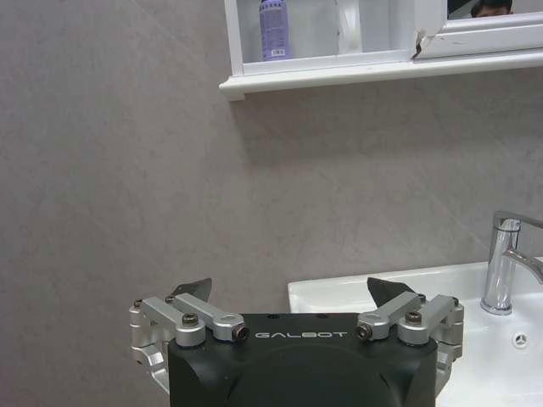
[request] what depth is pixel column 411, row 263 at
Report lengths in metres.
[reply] 0.690
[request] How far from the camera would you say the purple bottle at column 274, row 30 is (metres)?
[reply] 0.517
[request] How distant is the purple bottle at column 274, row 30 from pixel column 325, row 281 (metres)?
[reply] 0.469
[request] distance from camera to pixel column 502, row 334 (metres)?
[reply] 0.590
